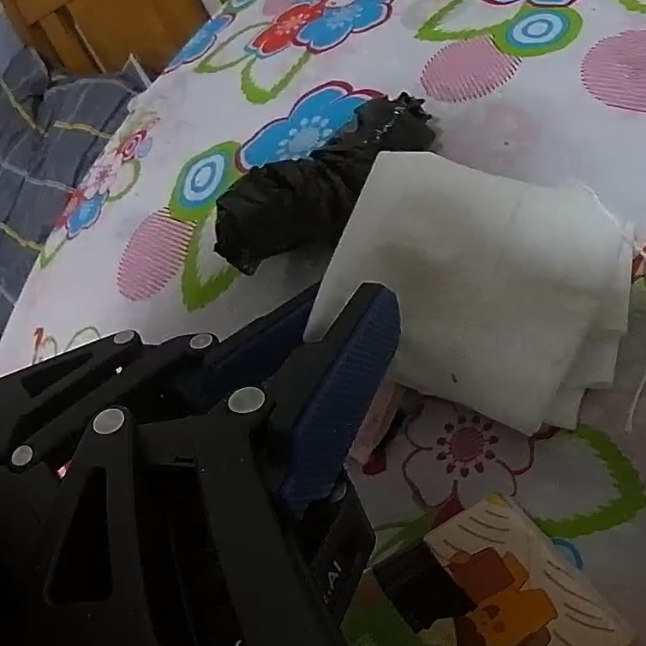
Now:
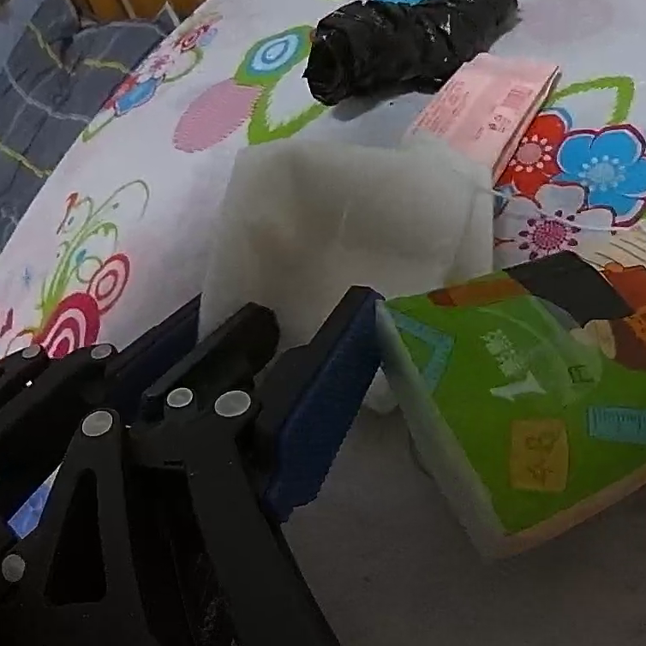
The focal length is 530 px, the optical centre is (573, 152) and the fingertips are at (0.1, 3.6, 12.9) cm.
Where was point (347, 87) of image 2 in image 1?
[260, 257]
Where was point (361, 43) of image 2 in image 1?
[252, 225]
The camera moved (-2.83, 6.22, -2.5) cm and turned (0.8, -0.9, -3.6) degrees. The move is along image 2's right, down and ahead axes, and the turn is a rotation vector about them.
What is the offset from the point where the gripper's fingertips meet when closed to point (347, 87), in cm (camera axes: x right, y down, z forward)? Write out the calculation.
In image 1: (260, 257)
Lens distortion: too large to triangulate
Estimated depth ≈ 19.9 cm
Right of the camera ≈ -9.1 cm
Down from the camera ≈ -2.6 cm
Offset = (right, down, depth) - fingertips = (-9.1, -2.6, 19.9) - (0.1, 3.6, 12.9) = (-9.2, -6.2, 7.0) cm
Between the fingers? no
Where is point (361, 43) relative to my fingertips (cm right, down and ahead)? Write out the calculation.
In image 1: (252, 225)
Lens distortion: too large to triangulate
Estimated depth ≈ 18.6 cm
Right of the camera ≈ -8.0 cm
Down from the camera ≈ -4.1 cm
Offset = (right, down, depth) - fingertips = (-8.0, -4.1, 18.6) - (0.1, 3.6, 12.9) = (-8.1, -7.7, 5.7) cm
Between the fingers? no
